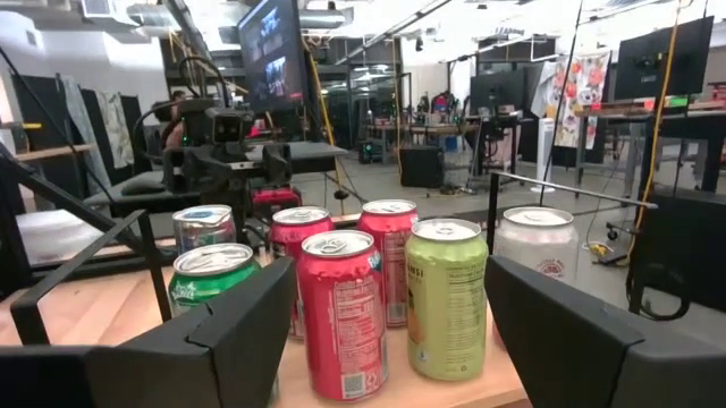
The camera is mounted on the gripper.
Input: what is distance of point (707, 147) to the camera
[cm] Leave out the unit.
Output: 230.1
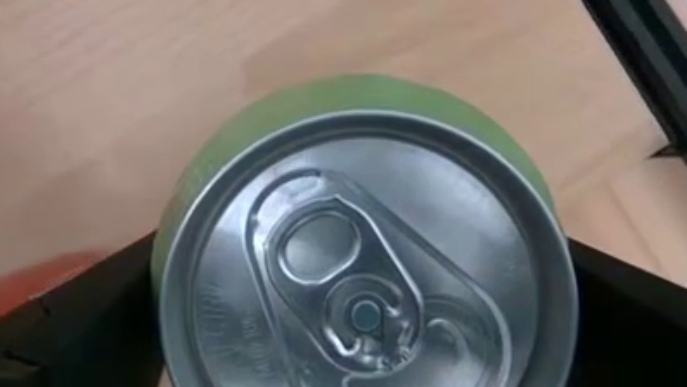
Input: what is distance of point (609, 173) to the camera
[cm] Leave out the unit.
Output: 20.4
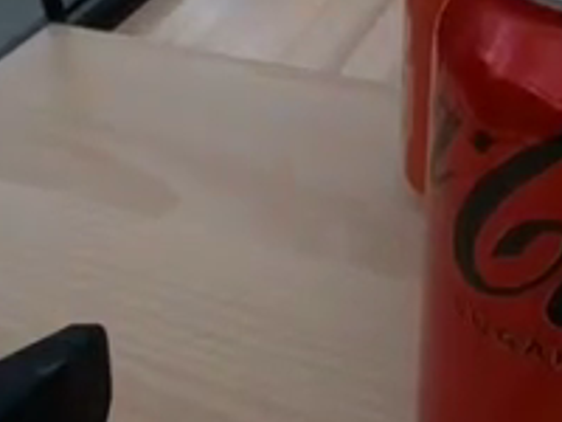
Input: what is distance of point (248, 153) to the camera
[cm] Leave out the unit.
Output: 32.7
